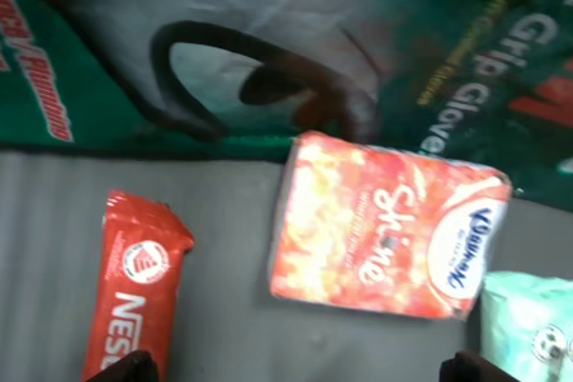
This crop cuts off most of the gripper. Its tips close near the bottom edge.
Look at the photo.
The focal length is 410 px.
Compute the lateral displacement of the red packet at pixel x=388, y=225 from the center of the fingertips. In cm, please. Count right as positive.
2.7
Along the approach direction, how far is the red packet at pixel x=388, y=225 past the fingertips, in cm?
4.8
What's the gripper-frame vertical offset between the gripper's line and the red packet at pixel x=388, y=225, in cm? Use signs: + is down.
-1.4
